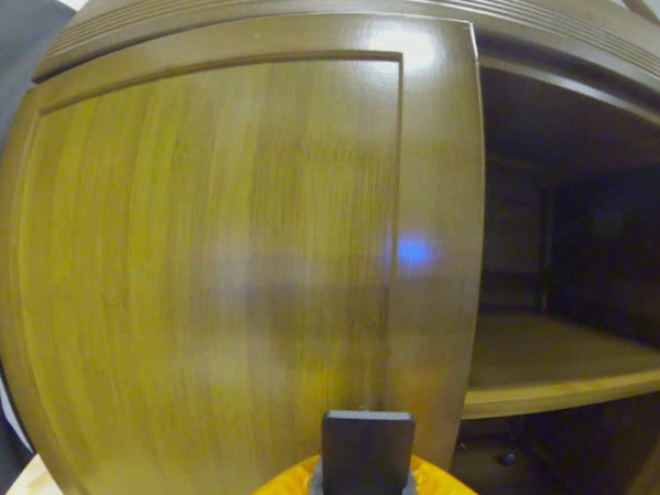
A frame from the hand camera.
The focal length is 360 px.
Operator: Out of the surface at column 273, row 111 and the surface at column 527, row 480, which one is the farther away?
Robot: the surface at column 527, row 480
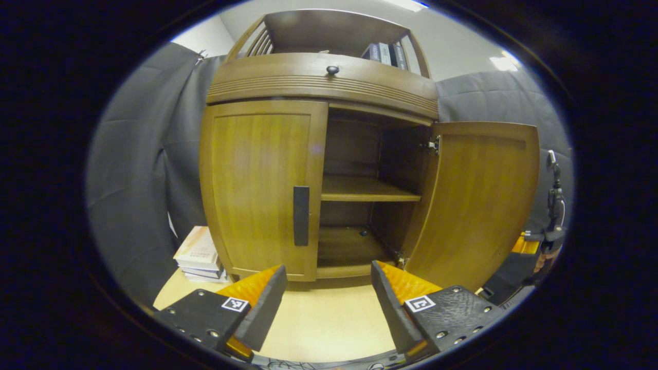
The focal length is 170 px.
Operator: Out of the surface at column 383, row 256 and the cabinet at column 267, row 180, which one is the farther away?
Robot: the surface at column 383, row 256
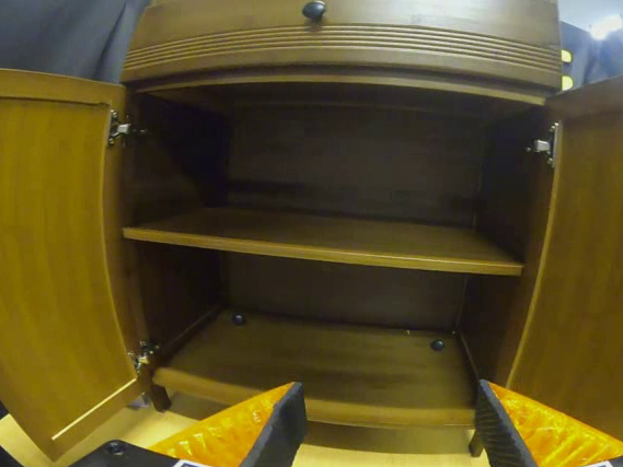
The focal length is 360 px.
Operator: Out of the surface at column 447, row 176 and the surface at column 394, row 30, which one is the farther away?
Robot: the surface at column 447, row 176
